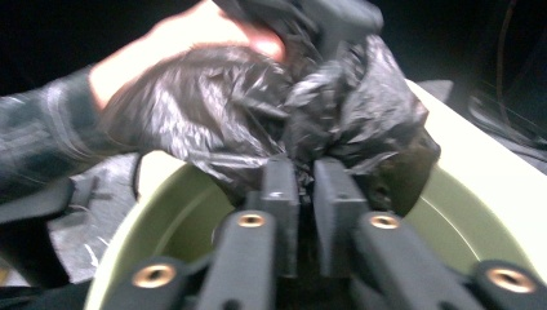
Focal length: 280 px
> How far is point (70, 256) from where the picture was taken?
44.0 in.
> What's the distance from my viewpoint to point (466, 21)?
49.6 in.
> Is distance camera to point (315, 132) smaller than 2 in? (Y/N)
N.
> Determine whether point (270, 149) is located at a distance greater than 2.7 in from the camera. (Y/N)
Y.
